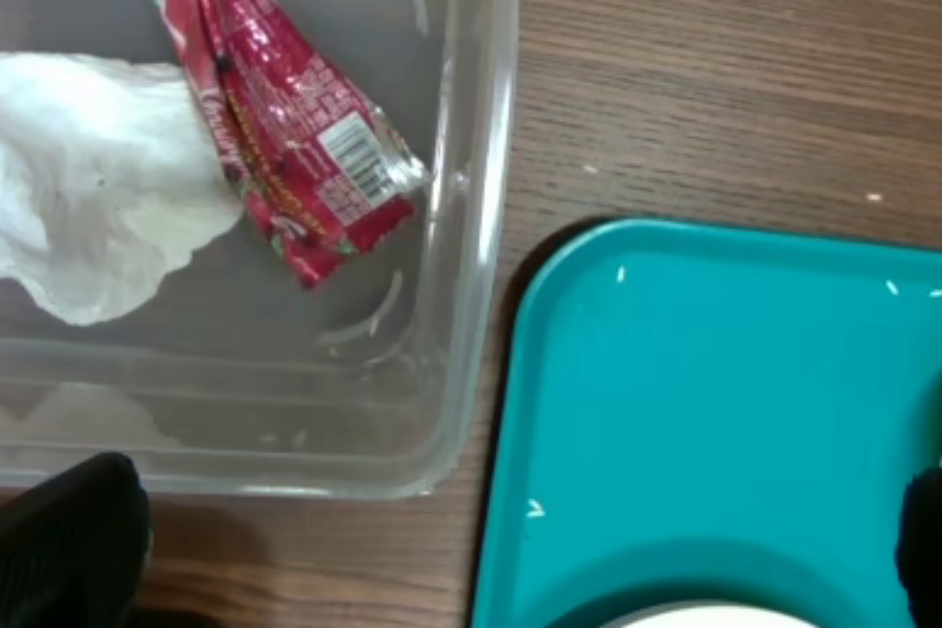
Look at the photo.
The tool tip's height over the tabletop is 8.4 inches.
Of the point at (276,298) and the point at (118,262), the point at (276,298) is lower.
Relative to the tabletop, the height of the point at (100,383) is 0.0 inches.
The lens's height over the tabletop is 12.0 inches.
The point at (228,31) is 1.1 inches above the tabletop.
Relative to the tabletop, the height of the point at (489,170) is 4.1 inches.
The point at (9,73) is 1.6 inches above the tabletop.
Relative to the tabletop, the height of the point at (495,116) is 4.2 inches.
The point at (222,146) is 1.3 inches above the tabletop.
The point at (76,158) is 1.2 inches above the tabletop.
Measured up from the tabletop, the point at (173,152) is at 1.0 inches.
